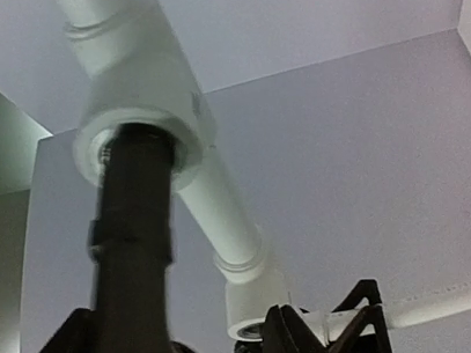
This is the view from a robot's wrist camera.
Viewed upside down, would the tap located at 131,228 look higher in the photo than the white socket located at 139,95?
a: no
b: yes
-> b: yes
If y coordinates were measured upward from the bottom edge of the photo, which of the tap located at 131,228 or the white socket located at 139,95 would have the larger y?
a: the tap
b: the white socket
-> b: the white socket
